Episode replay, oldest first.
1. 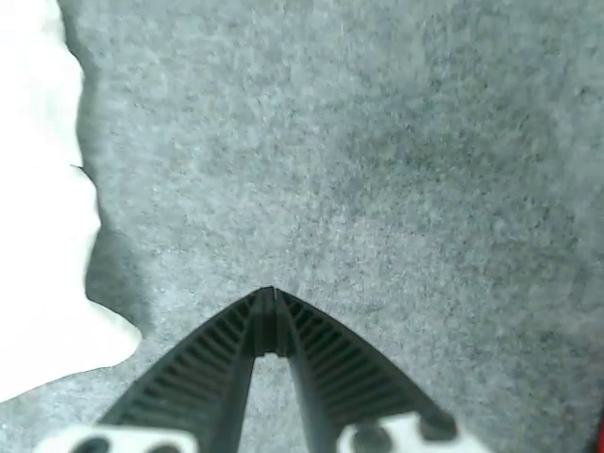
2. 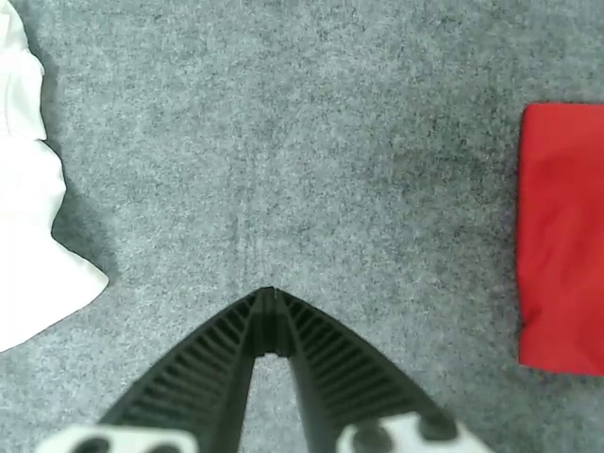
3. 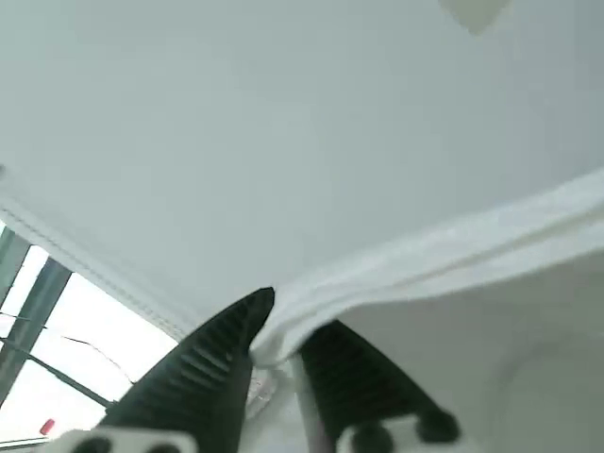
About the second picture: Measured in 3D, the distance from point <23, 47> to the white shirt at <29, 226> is 0.111 m.
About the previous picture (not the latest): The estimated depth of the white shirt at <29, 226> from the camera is 0.244 m.
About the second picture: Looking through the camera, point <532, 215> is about 0.244 m away.
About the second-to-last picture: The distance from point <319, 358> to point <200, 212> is 0.185 m.
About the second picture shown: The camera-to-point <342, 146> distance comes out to 0.255 m.
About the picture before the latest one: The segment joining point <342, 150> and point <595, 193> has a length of 0.145 m.
